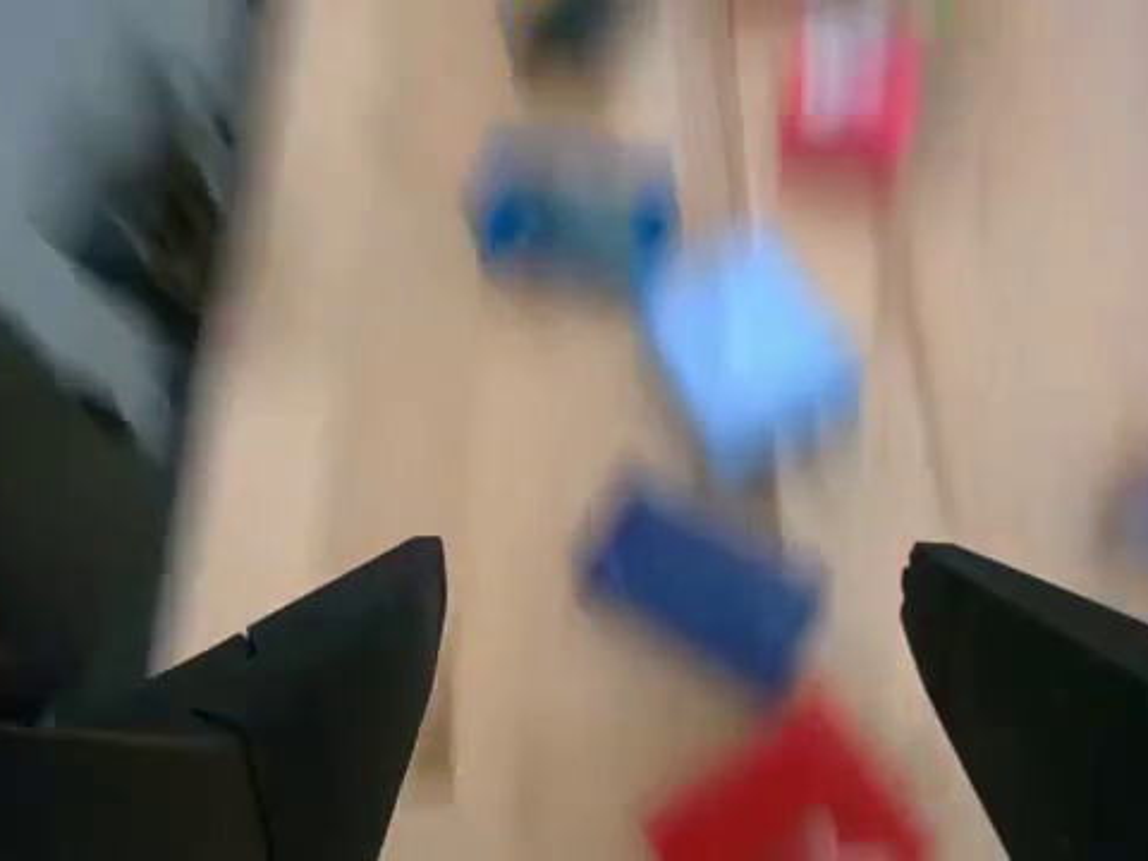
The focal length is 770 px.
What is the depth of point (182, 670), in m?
0.07
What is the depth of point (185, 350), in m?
0.26
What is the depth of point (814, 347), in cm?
21.5
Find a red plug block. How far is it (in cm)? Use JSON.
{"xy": [855, 87], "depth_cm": 22.4}
